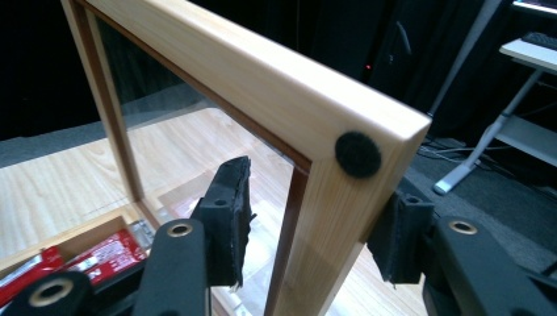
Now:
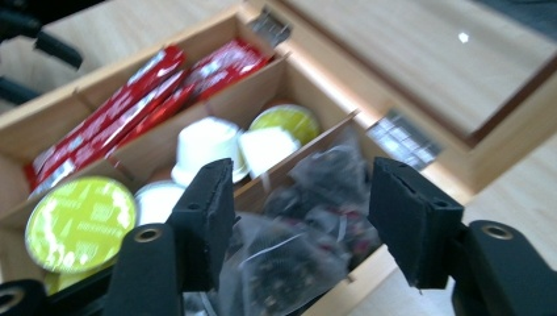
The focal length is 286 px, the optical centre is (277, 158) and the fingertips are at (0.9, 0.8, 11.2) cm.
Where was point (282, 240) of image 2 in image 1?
out of view
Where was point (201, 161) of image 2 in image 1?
out of view
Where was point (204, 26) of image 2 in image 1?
[86, 228]
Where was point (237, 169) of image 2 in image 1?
out of view
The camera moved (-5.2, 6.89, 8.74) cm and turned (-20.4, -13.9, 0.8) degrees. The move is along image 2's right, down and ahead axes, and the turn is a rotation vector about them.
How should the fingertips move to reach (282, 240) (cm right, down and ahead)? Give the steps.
In image 1: out of view, so can't triangulate
Estimated depth ≈ 15.0 cm
Right of the camera = (x - centre x) · depth / focal length = (282 - 277) · 15.0 / 286 = 0.3 cm
Down from the camera = (y - centre y) · depth / focal length = (240 - 158) · 15.0 / 286 = 4.3 cm
Offset = (right, down, depth) - fingertips = (0.3, 4.3, 15.0) - (0.9, 0.8, 11.2) = (-0.6, 3.5, 3.8) cm
If I closed now, would that point be between the fingertips? no
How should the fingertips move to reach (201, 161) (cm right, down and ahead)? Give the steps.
In image 1: out of view, so can't triangulate
Estimated depth ≈ 17.5 cm
Right of the camera = (x - centre x) · depth / focal length = (201 - 277) · 17.5 / 286 = -4.7 cm
Down from the camera = (y - centre y) · depth / focal length = (161 - 158) · 17.5 / 286 = 0.2 cm
Offset = (right, down, depth) - fingertips = (-4.7, 0.2, 17.5) - (0.9, 0.8, 11.2) = (-5.6, -0.6, 6.3) cm
If I closed now, would that point be between the fingertips? no
